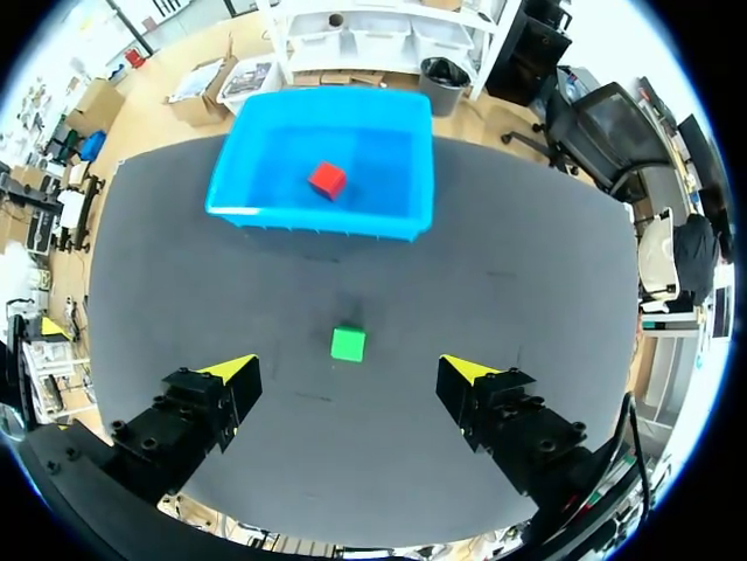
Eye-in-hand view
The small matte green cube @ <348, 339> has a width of 0.032 metres.
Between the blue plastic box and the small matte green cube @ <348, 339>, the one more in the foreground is the small matte green cube.
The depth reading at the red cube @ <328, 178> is 0.251 metres.
